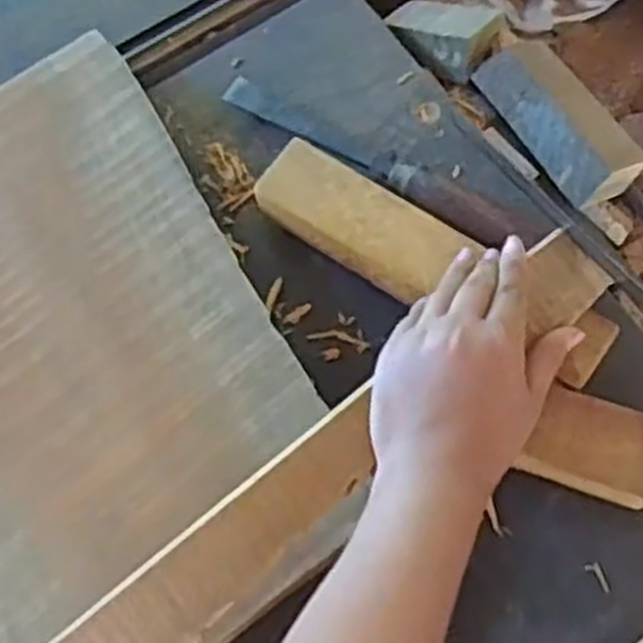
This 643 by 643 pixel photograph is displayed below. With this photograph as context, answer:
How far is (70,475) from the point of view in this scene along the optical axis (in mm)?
514

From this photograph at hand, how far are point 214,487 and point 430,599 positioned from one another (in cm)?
16.3

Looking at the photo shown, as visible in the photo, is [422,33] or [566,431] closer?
[566,431]

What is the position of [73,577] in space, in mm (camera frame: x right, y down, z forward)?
(-126, 130, 499)

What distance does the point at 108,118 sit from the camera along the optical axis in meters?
0.579

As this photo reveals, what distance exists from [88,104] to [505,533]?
0.364 m

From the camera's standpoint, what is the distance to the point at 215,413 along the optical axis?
51.6 cm

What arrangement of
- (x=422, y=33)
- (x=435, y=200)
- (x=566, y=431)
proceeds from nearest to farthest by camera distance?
1. (x=566, y=431)
2. (x=435, y=200)
3. (x=422, y=33)

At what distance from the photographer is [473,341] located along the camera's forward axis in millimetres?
422

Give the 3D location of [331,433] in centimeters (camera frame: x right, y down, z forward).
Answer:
(0.6, 5.4, 45.9)

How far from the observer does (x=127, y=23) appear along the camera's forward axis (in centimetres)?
63.1

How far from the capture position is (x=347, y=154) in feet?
1.858

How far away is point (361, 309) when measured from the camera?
1.814ft

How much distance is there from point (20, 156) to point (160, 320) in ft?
0.477

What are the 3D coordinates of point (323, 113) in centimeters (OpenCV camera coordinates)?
(0.2, -13.7, 58.8)

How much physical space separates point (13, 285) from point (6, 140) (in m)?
0.097

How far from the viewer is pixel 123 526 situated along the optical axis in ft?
1.648

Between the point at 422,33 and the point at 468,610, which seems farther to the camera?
the point at 422,33

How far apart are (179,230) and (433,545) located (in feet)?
0.844

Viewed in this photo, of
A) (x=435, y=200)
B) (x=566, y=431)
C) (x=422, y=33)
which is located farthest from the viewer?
(x=422, y=33)

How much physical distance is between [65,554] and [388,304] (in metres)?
0.222

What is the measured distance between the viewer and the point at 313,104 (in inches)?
23.21
